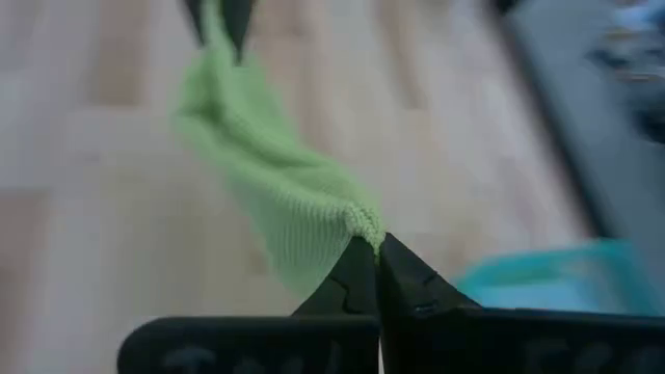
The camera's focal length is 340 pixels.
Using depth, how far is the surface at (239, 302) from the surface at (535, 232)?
329 mm.
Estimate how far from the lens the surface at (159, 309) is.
230 mm.
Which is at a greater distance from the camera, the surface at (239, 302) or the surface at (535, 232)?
The surface at (535, 232).
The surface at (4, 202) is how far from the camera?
226 mm.
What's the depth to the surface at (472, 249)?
342 mm.
